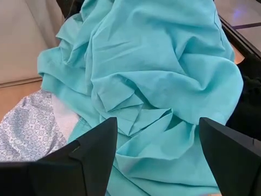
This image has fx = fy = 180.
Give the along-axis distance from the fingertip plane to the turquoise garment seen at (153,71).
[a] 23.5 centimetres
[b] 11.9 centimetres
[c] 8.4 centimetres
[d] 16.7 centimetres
[b]

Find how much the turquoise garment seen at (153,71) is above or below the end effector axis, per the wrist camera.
1.1 centimetres up.

